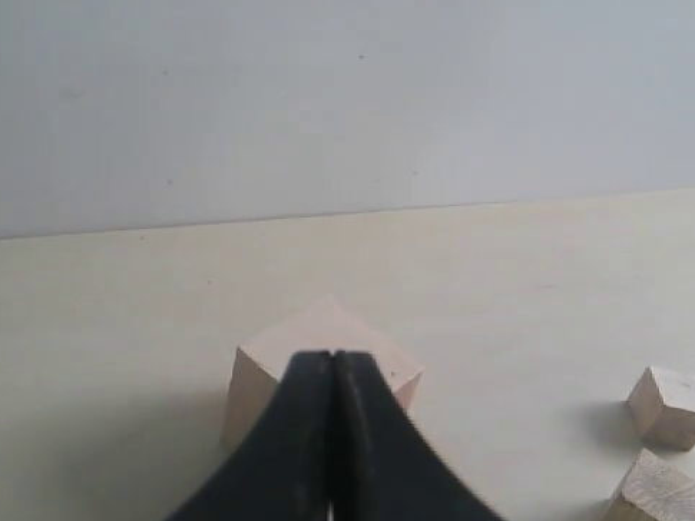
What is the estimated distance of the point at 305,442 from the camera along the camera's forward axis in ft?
0.286

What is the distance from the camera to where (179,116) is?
55.5 centimetres

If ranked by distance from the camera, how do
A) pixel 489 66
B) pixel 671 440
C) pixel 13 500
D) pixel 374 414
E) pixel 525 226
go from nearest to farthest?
pixel 374 414, pixel 13 500, pixel 671 440, pixel 489 66, pixel 525 226

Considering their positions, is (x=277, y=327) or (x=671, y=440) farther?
(x=671, y=440)

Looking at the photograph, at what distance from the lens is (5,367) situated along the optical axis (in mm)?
456

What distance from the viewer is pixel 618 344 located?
0.609 m

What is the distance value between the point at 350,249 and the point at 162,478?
0.284 meters

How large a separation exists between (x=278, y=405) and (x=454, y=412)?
1.395 ft

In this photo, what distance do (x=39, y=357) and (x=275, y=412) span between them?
422 mm

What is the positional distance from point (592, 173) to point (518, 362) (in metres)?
0.339

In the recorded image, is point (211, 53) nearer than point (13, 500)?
No

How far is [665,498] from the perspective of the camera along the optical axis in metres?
0.421

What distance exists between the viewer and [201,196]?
24.02 inches

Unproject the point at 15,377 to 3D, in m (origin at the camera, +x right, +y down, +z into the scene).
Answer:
(-0.211, 0.074, 0.451)

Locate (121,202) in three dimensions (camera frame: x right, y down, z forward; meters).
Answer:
(-0.188, -0.048, 0.581)

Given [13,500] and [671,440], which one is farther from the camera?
[671,440]

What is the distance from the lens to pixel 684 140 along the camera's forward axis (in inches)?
33.20

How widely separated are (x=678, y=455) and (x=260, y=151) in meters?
0.397

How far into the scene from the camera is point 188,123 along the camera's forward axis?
56.2 centimetres

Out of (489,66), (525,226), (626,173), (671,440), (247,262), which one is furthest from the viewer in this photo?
(626,173)

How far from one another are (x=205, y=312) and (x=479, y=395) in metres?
0.211

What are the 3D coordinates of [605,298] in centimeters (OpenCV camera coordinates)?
(23.7, 3.4, 66.1)

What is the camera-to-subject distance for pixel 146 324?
0.510m
